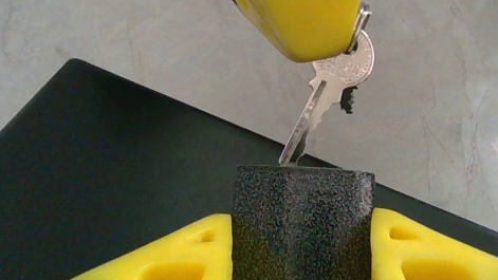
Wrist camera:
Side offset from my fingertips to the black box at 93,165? left: 6.2 centimeters
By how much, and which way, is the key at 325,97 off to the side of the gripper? right: 0.6 centimeters
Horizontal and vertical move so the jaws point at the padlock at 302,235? right: 0.0 centimeters; up: 0.7 centimeters
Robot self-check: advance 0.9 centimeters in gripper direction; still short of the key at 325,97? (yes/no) yes
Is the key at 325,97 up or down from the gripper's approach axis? up
